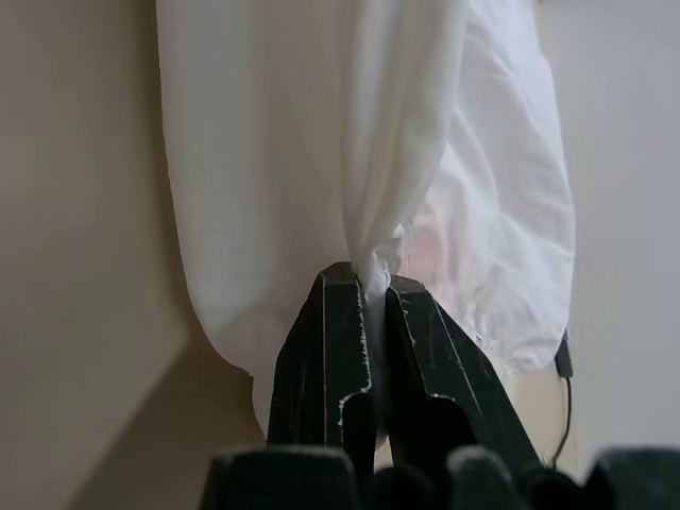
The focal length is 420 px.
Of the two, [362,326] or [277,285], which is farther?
[277,285]

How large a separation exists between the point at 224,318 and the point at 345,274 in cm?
3.3

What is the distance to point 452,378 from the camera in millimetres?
61

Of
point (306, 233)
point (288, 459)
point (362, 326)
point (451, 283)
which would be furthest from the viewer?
point (451, 283)

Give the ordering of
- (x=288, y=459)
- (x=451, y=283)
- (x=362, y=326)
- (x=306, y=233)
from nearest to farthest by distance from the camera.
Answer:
(x=288, y=459), (x=362, y=326), (x=306, y=233), (x=451, y=283)

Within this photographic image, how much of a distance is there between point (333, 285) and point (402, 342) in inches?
0.62

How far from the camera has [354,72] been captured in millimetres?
74

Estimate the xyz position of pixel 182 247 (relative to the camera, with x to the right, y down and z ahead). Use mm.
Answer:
(-32, 0, 90)

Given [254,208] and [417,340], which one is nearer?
[417,340]

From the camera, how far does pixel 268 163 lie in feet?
0.302

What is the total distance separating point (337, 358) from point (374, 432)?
0.013 meters

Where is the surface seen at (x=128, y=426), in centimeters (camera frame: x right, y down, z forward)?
(-4.0, 3.5, 8.2)

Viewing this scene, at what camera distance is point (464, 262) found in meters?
0.137

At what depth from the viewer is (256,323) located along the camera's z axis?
95 mm

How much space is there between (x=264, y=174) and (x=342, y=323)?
4.1 centimetres

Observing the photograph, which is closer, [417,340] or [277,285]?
[417,340]

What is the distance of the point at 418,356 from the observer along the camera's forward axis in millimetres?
64

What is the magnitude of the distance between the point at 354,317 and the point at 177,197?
0.046 meters

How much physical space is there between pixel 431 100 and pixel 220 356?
2.72 inches

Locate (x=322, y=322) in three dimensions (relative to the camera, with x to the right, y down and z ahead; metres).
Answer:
(-0.002, 0.012, 0.067)

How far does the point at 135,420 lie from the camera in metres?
0.083

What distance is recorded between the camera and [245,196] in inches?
3.64

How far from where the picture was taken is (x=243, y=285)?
0.094m
